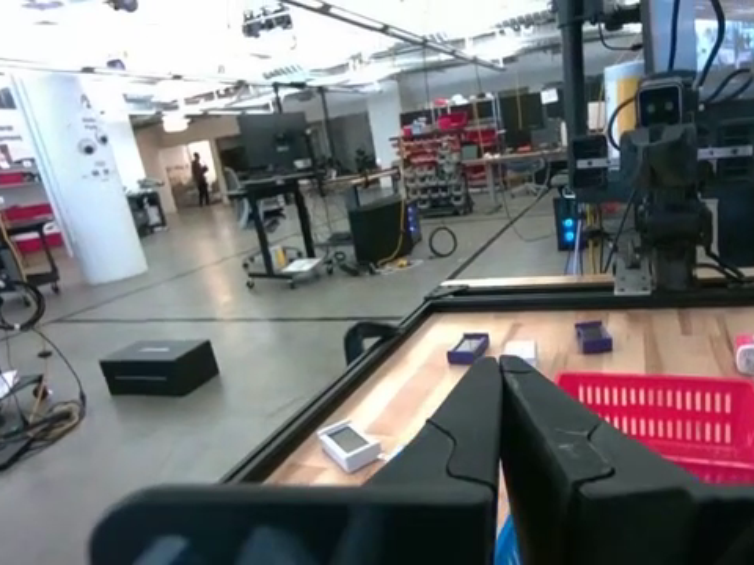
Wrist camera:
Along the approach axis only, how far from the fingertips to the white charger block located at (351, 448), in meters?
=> 0.278 m
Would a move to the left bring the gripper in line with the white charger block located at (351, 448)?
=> Yes
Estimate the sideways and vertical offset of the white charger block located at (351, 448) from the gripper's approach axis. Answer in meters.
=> Left: 0.101 m / down: 0.233 m
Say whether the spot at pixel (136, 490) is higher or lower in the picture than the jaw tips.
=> Lower
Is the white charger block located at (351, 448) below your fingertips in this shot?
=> Yes
